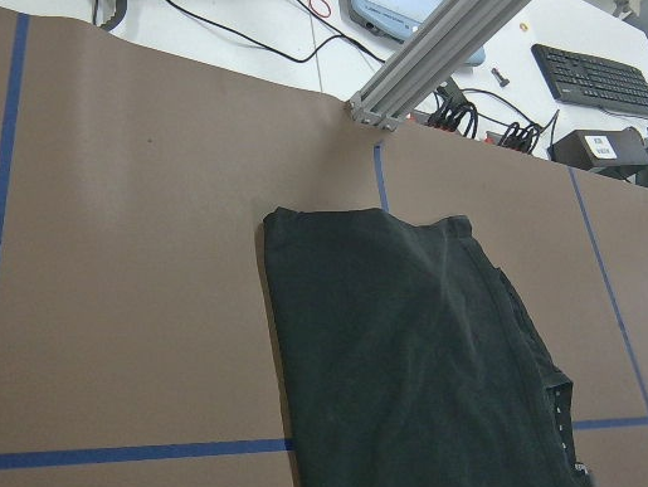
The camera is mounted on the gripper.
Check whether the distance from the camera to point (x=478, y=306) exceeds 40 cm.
Yep.
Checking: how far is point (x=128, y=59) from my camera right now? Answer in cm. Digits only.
58.5
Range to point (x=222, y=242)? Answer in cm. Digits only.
55.4
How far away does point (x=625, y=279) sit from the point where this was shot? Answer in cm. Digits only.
90.0
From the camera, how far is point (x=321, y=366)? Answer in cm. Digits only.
55.0
